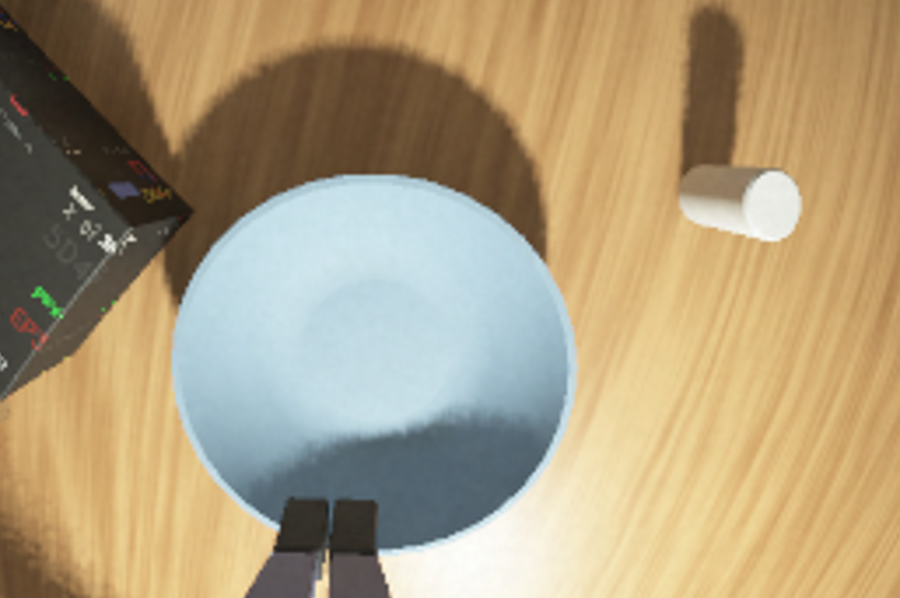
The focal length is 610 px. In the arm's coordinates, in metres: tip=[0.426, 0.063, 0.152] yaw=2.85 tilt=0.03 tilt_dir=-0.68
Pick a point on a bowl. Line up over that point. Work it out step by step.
Bowl: pixel (376, 358)
Where the gripper would land: (365, 345)
Gap right in the picture ≈ 0.005 m
Gap up in the picture ≈ -0.005 m
Picture right, in the arm's axes = (cos(yaw), sin(yaw)) = (cos(2.85), sin(2.85)) = (-0.958, 0.287)
Picture up, in the arm's axes = (-sin(yaw), cos(yaw)) = (-0.287, -0.958)
Move = gap right · picture right + gap up · picture up = 0.005 · (-0.958, 0.287) + (-0.005) · (-0.287, -0.958) = (-0.003, 0.006) m
New position = tip + move = (0.426, 0.063) + (-0.003, 0.006) = (0.423, 0.069) m
Length of the move = √((-0.003)² + 0.006²) = 0.007 m
Lined up already (within 0.02 m)? 0.007 < 0.02, so yes
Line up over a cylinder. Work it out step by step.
Cylinder: pixel (740, 201)
Where the gripper would land: (365, 345)
Gap right in the picture ≈ 0.127 m
Gap up in the picture ≈ 0.065 m
Picture right, in the arm's axes = (cos(yaw), sin(yaw)) = (cos(2.85), sin(2.85)) = (-0.958, 0.287)
Picture up, in the arm's axes = (-sin(yaw), cos(yaw)) = (-0.287, -0.958)
Move = gap right · picture right + gap up · picture up = 0.127 · (-0.958, 0.287) + 0.065 · (-0.287, -0.958) = (-0.140, -0.026) m
New position = tip + move = (0.426, 0.063) + (-0.140, -0.026) = (0.286, 0.037) m
Length of the move = √((-0.140)² + (-0.026)²) = 0.142 m
Lined up already (within 0.02 m)? 0.142 ≥ 0.02, so no
